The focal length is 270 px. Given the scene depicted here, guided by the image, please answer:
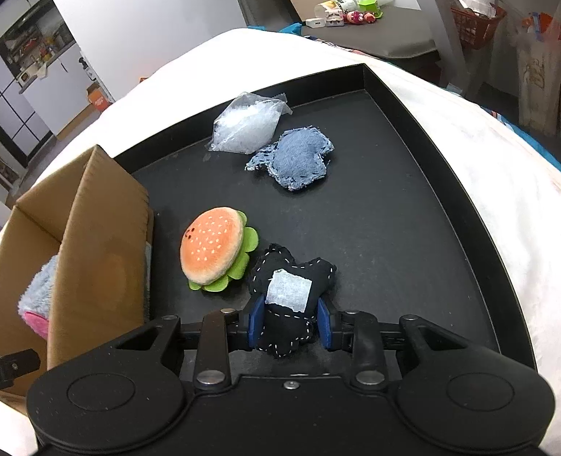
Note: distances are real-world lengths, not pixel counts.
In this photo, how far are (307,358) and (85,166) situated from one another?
8.40 inches

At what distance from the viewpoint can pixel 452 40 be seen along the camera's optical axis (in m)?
0.307

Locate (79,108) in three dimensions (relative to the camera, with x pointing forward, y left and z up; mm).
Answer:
(1785, 1840, 1096)

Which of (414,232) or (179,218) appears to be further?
(179,218)

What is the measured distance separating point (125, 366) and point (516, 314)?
17.9cm

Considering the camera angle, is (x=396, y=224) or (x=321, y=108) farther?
(x=321, y=108)

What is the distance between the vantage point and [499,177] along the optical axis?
0.163 metres

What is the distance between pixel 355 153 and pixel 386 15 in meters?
0.589

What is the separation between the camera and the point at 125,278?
15.4cm

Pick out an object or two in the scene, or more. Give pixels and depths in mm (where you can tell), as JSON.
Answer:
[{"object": "clear plastic bag", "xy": [247, 121]}, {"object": "plush hamburger", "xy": [211, 249], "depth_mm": 165}, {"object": "black tray", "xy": [411, 220], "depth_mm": 172}]

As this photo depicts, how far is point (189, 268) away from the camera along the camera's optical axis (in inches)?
6.56

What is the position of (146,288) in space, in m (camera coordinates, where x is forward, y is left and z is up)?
(0.177, 0.098, -0.044)

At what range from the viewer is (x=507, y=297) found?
0.365ft

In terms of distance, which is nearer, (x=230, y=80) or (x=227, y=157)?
(x=227, y=157)

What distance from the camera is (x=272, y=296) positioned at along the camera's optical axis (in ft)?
0.431

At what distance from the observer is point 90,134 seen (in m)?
0.441

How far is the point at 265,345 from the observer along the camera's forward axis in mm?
128

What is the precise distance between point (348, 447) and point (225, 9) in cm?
169.7
